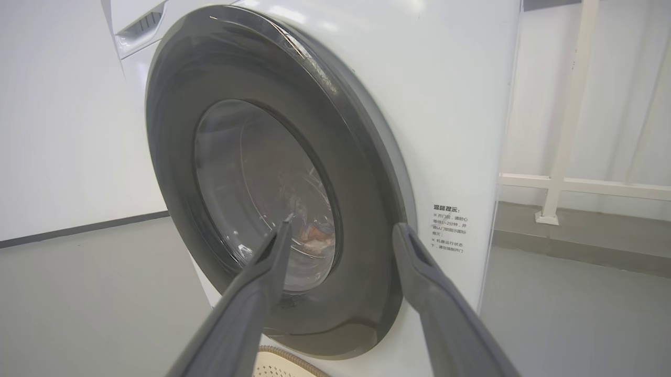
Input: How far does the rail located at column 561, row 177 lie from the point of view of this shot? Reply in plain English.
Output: The rail located at column 561, row 177 is at a depth of 87.4 centimetres.
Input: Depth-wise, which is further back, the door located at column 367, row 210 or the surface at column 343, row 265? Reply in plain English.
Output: Given the door located at column 367, row 210 and the surface at column 343, row 265, the farther one from the lens is the surface at column 343, row 265.
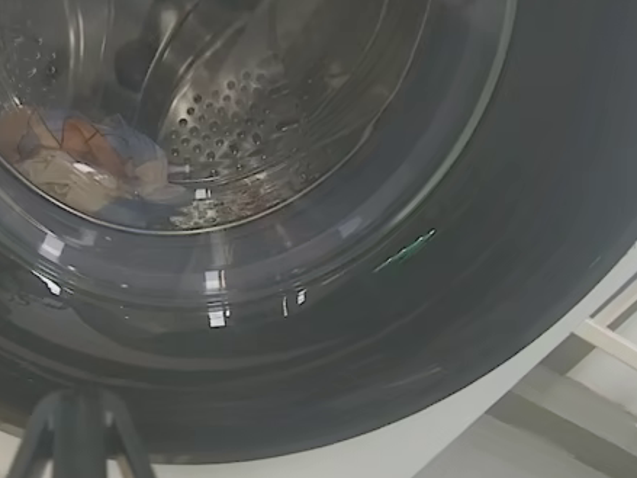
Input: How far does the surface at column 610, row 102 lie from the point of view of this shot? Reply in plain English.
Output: The surface at column 610, row 102 is at a depth of 38.0 centimetres.
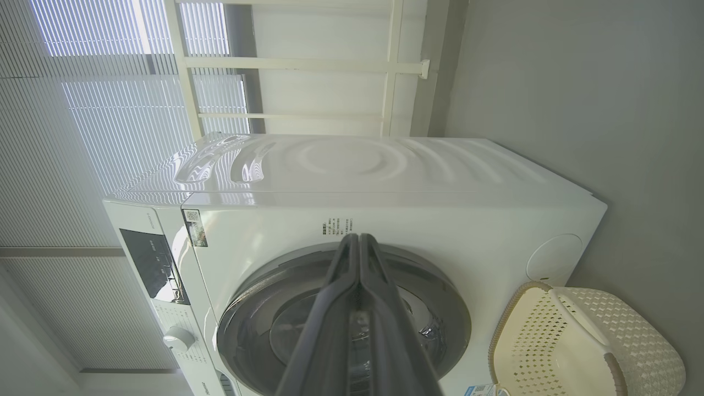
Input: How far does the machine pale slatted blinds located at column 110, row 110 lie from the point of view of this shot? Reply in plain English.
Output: The machine pale slatted blinds located at column 110, row 110 is at a depth of 122.9 centimetres.
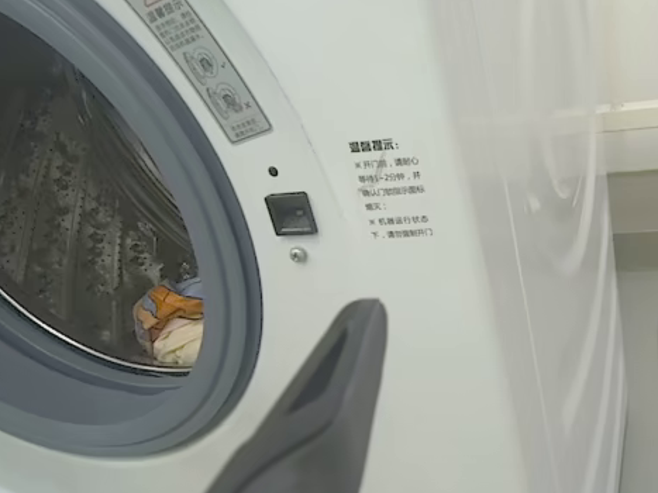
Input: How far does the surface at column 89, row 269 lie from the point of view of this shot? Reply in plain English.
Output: The surface at column 89, row 269 is at a depth of 72.2 centimetres.
